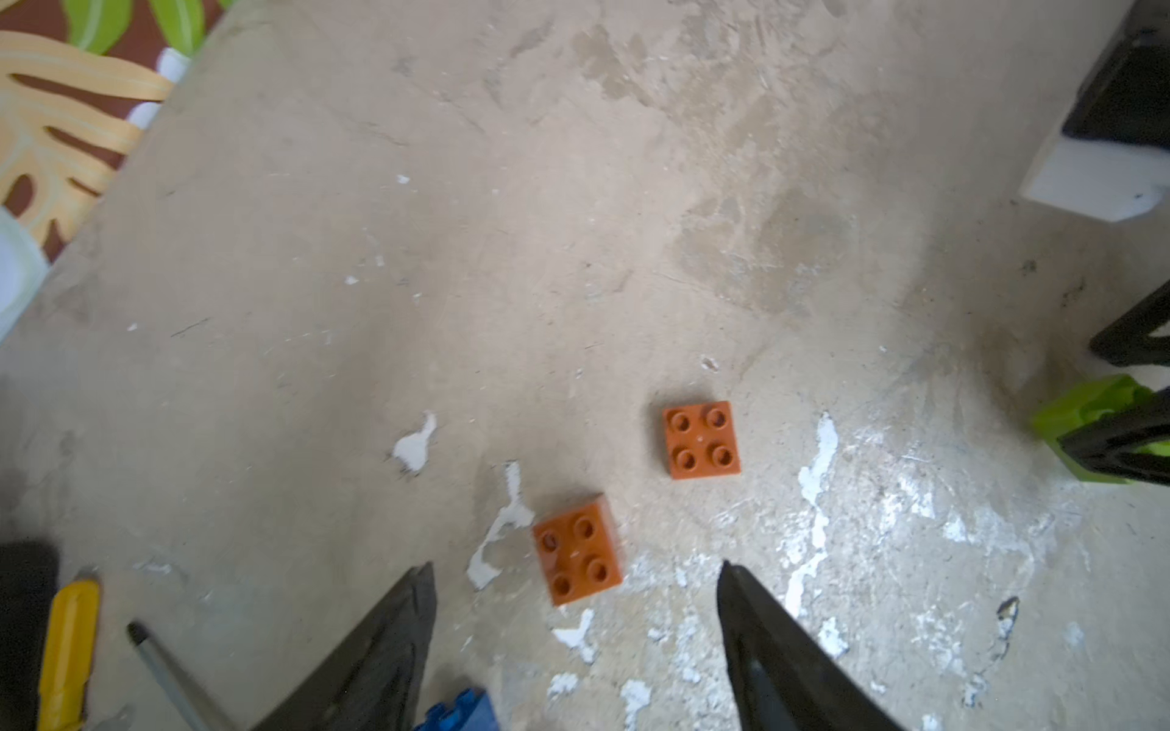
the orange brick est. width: 3 centimetres
